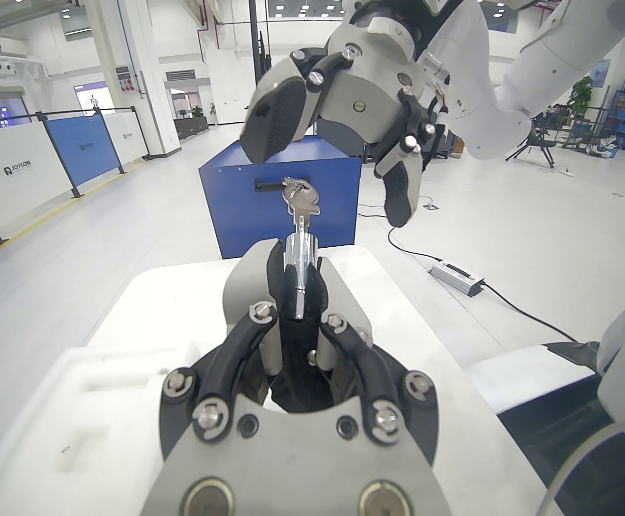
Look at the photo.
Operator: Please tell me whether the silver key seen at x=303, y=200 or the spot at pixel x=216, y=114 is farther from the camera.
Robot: spot at pixel x=216, y=114
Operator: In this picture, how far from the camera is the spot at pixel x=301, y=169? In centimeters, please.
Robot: 57.5
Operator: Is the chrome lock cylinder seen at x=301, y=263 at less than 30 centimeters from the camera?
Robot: Yes.
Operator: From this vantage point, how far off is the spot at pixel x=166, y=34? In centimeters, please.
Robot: 510.8
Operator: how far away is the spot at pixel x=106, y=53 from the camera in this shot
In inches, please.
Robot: 157.0
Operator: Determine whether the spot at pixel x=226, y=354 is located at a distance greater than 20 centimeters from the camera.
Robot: No.
